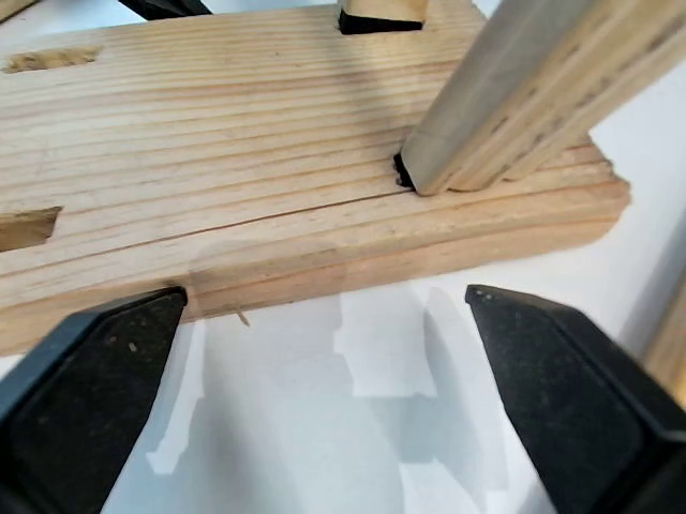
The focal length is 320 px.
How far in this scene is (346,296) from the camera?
0.395 feet

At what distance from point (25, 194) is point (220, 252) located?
6.8cm

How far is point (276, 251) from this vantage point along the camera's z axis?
0.10m

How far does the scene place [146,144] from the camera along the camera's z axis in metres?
0.12

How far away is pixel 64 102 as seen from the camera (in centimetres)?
12.3

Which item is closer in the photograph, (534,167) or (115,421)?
(115,421)

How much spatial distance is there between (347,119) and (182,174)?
63mm

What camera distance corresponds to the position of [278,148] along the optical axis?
116mm

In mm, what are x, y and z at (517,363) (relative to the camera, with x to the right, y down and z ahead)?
(42, 21, 76)

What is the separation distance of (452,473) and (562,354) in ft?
0.18

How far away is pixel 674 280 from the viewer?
4.79 inches

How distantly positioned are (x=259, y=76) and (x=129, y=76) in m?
0.05

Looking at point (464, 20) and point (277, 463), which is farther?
point (464, 20)

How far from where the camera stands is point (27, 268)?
0.09m

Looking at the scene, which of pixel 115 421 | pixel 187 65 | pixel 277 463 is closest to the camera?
pixel 115 421

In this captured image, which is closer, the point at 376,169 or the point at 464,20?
the point at 376,169

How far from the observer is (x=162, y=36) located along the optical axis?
0.14 metres

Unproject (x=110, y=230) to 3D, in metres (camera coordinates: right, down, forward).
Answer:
(-0.069, -0.013, 0.099)

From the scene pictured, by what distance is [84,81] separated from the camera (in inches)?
5.08

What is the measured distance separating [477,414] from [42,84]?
0.20 metres

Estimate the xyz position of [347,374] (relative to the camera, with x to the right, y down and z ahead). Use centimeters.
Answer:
(0.3, 3.3, 10.8)

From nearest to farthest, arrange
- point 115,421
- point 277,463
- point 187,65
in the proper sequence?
point 115,421 → point 277,463 → point 187,65
